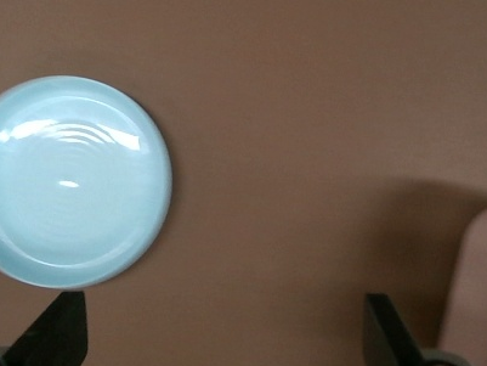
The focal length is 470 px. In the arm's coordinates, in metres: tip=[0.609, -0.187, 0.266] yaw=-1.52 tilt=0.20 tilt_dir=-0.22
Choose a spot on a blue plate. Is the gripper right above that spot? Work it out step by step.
Blue plate: at (62, 169)
Going straight down, the gripper lands at: (228, 241)
Error right in the image ~ -0.149 m
Error up in the image ~ 0.068 m
Image right, in the arm's axes = (cos(yaw), sin(yaw)) = (cos(-1.52), sin(-1.52)) = (0.051, -0.999)
Image up, in the arm's axes = (-sin(yaw), cos(yaw)) = (0.999, 0.051)
Move = error right * image right + error up * image up = -0.149 * (0.051, -0.999) + 0.068 * (0.999, 0.051) = (0.060, 0.152) m
Goal = tip + move = (0.609, -0.187) + (0.060, 0.152) = (0.669, -0.035) m
Length of the move = sqrt(0.060**2 + 0.152**2) = 0.163 m
Lined up (within 0.02 m)? 0.163 >= 0.02, so no
